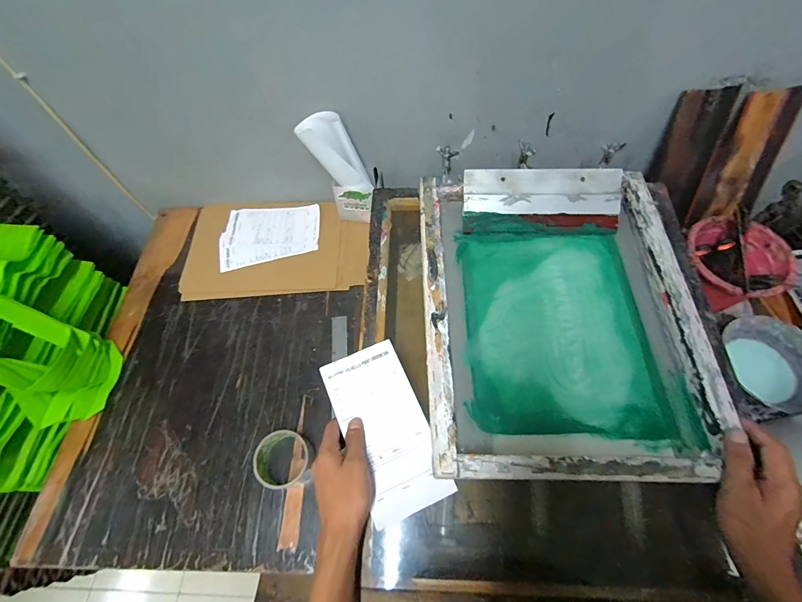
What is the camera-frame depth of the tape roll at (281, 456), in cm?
59.5
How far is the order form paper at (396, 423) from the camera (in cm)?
47.7
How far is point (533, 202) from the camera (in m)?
0.58
